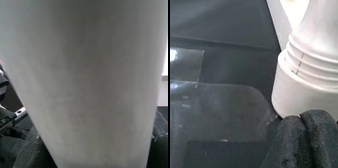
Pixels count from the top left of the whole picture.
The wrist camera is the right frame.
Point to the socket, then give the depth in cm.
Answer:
(315, 90), 14.4 cm

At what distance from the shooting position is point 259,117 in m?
0.16

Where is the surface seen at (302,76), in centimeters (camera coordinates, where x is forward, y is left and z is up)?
(14.7, -3.2, 0.5)

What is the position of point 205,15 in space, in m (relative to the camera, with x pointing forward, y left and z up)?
(0.298, 0.059, 0.085)

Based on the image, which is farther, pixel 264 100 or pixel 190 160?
pixel 264 100

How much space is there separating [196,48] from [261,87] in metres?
0.08

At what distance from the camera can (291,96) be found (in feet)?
0.52

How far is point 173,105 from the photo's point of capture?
0.16 metres

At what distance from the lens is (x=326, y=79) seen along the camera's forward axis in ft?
0.46

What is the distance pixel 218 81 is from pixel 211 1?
0.615ft

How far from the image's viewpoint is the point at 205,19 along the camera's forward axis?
0.945 feet

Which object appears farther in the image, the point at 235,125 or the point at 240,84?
the point at 240,84

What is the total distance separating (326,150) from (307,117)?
0.076 feet

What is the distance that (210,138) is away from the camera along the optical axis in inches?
5.69

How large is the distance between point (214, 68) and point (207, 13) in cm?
12.3

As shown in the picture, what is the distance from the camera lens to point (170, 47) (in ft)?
0.74

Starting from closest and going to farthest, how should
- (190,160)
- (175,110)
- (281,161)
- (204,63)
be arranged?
(281,161)
(190,160)
(175,110)
(204,63)

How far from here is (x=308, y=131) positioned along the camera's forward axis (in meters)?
0.07
